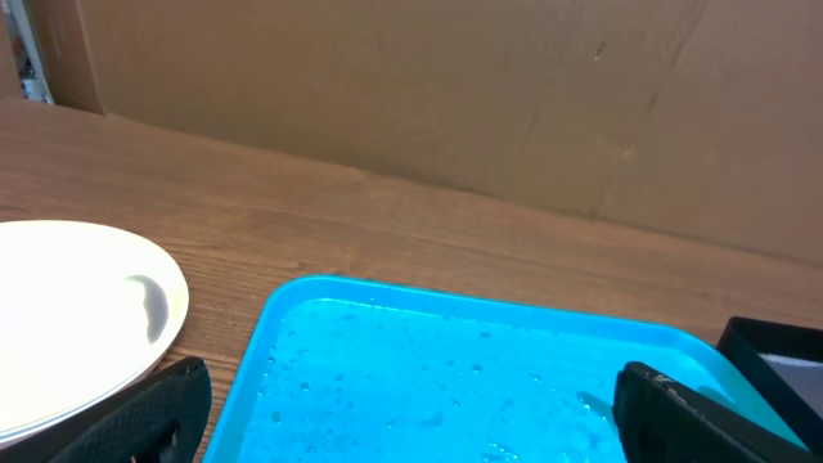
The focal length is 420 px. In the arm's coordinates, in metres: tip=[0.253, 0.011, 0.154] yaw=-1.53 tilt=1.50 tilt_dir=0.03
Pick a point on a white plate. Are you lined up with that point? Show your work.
White plate: pixel (93, 283)
Going straight down, the gripper lands: below the image
Error right in the image ≈ -0.208 m
Error up in the image ≈ 0.181 m
Image right, in the arm's axes = (cos(yaw), sin(yaw)) = (cos(-1.53), sin(-1.53)) = (0.041, -0.999)
Image up, in the arm's axes = (-sin(yaw), cos(yaw)) = (0.999, 0.041)
Move = error right · image right + error up · image up = -0.208 · (0.041, -0.999) + 0.181 · (0.999, 0.041) = (0.172, 0.215) m
New position = tip + move = (0.253, 0.011) + (0.172, 0.215) = (0.425, 0.226) m
Distance to move = √(0.172² + 0.215²) = 0.275 m
Lined up (within 0.02 m)? 0.275 ≥ 0.02, so no
